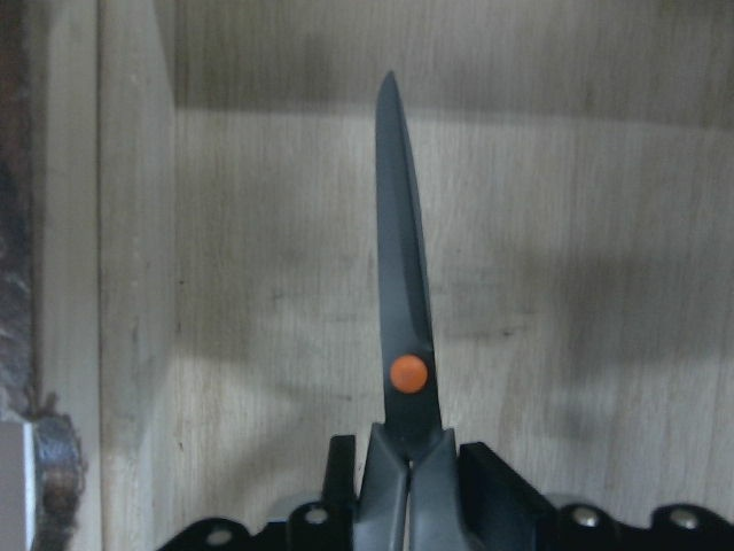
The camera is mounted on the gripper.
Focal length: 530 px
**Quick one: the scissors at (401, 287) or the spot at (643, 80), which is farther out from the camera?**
I think the spot at (643, 80).

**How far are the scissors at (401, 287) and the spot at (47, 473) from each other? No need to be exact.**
~99 millimetres

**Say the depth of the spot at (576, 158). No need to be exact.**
Looks like 189 millimetres.

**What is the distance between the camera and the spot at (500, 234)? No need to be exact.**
188 millimetres or so.

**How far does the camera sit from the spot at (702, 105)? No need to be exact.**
The camera is 192 millimetres from the spot at (702, 105).

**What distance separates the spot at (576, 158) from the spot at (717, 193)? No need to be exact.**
Somewhere around 57 millimetres.

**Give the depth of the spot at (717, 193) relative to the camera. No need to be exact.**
I'd estimate 196 millimetres.

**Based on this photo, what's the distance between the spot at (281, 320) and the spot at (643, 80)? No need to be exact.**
My estimate is 154 millimetres.

